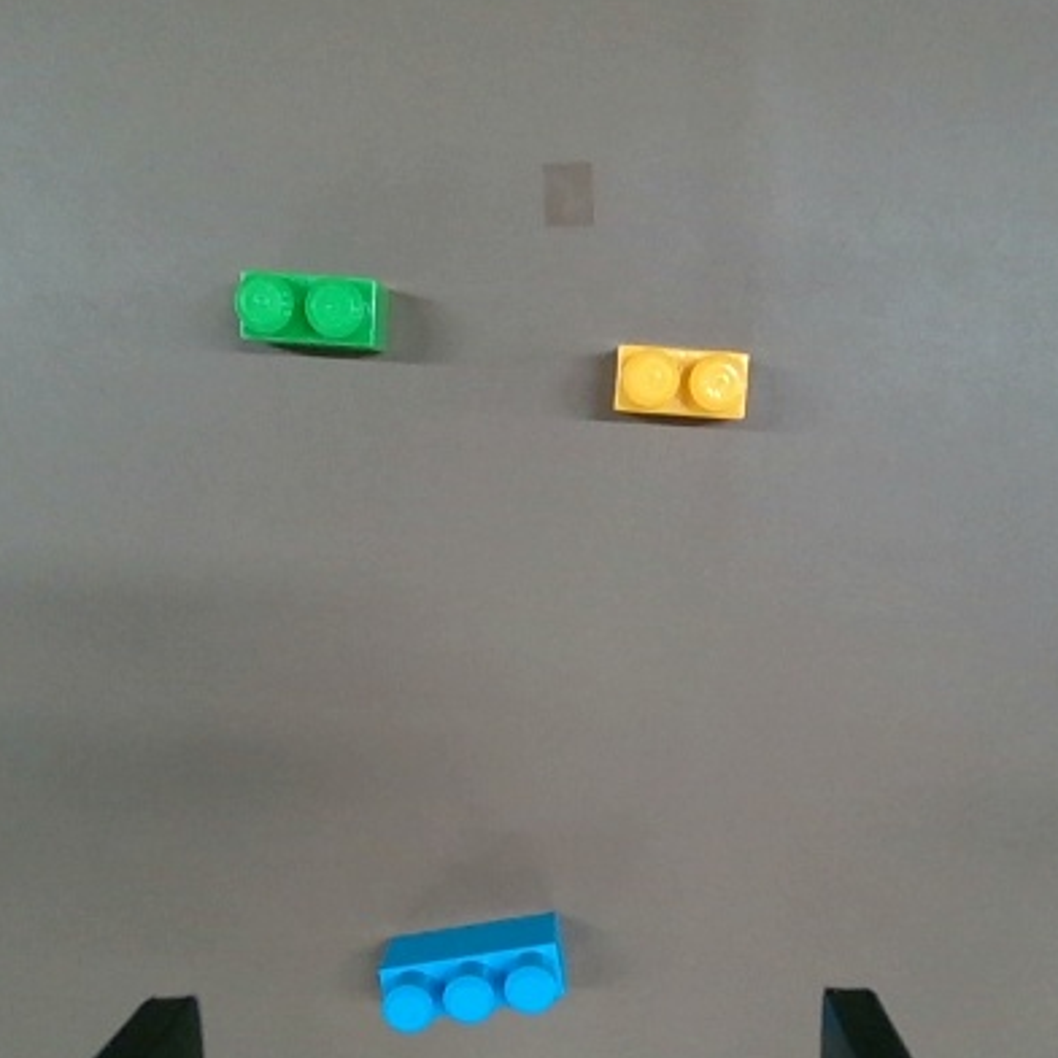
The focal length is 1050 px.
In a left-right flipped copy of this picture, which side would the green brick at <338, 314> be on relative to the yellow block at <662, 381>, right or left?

right

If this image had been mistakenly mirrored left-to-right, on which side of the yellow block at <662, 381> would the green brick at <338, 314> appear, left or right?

right

